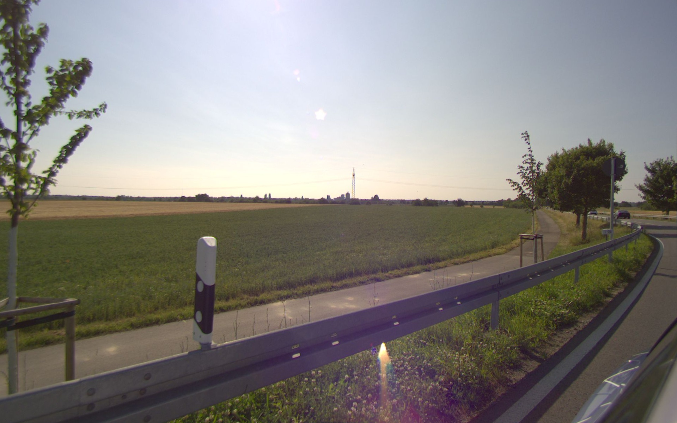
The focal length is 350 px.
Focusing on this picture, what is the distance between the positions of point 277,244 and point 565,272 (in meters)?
20.1

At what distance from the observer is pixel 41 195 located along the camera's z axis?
136 inches

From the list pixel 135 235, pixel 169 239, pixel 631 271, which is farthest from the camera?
pixel 135 235

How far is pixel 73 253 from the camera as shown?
63.0ft

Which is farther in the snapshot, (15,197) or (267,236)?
(267,236)

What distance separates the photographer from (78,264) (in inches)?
639

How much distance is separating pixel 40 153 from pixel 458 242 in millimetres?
30217

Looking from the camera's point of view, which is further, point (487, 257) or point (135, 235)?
point (135, 235)

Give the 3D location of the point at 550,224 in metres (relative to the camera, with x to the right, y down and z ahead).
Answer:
(34.64, 2.54, 55.92)

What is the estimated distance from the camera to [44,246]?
21868 mm

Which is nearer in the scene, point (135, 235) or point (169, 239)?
point (169, 239)

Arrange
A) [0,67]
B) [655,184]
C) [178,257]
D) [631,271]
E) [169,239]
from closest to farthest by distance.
[0,67] < [631,271] < [178,257] < [169,239] < [655,184]

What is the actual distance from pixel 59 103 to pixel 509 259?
942 inches

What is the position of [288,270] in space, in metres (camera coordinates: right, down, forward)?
(-2.04, 2.74, 15.76)

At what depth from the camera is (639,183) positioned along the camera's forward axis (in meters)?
57.1

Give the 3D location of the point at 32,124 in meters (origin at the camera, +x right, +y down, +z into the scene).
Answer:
(-2.83, -0.75, 3.29)

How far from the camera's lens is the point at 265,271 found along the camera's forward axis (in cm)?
1538

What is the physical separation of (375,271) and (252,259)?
6.45 m

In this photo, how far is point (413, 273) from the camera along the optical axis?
691 inches

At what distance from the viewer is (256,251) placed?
69.3 ft

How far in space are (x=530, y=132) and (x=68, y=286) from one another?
1730 cm

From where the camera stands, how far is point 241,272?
15606mm

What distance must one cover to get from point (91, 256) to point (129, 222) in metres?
32.5
